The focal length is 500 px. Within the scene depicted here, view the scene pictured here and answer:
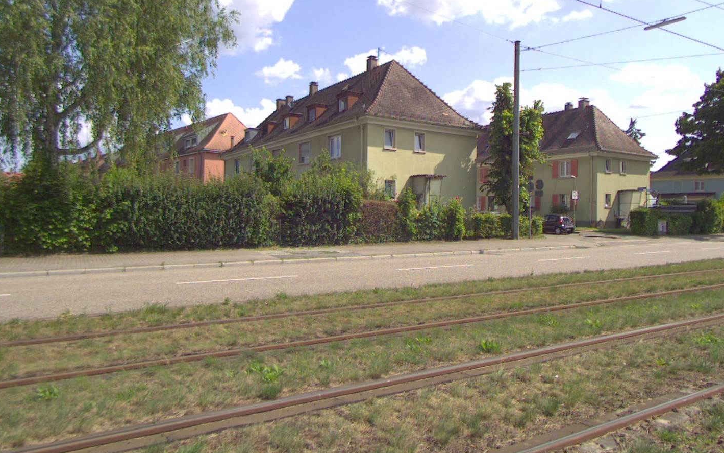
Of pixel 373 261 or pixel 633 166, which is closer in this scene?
pixel 373 261

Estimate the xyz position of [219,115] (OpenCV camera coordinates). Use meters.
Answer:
(-16.15, -12.05, 56.13)

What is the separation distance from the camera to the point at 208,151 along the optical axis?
170 ft

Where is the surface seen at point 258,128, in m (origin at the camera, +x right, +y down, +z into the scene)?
(-9.33, -8.43, 44.77)

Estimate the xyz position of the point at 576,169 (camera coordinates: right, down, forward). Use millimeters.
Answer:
(18334, -4677, 43064)

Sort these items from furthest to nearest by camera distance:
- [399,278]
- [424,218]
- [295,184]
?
[424,218] → [295,184] → [399,278]

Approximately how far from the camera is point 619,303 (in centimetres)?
798

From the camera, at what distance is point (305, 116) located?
1401 inches

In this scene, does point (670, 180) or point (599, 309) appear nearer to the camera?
point (599, 309)

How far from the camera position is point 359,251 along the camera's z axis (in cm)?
1897

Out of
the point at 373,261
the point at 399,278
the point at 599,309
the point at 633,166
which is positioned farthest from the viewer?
the point at 633,166

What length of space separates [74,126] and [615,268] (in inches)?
638

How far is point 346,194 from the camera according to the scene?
22.5 metres

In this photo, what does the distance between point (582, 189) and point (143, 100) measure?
3623 cm

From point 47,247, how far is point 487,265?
14252 mm

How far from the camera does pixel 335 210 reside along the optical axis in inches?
878

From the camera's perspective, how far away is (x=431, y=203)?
1028 inches

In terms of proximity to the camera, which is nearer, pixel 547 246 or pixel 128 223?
pixel 128 223

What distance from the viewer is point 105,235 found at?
17467mm

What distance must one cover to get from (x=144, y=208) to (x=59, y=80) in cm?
481

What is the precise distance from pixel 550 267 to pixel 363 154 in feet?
53.0

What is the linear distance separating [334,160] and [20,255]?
1794 cm

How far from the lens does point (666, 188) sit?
66033 millimetres
